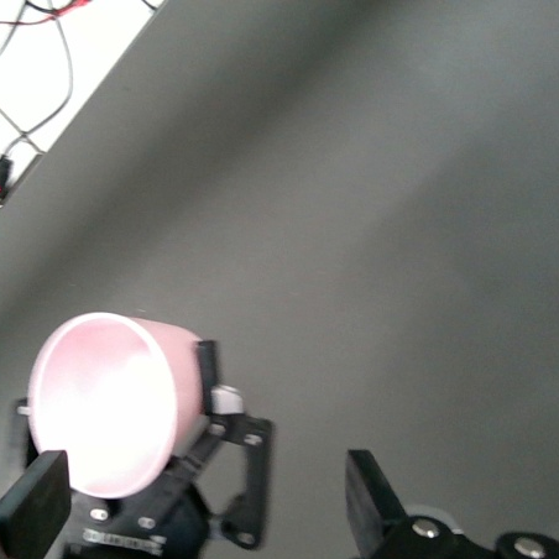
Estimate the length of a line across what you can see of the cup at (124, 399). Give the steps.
Physical size ≈ 8.0 cm
Edge pixels: (64, 324), (170, 458)
Size in pixels = sqrt((170 - 64)^2 + (458 - 324)^2) = 171 px
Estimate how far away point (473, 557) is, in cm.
10.2
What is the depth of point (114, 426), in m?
0.25
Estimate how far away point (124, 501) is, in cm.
24.5
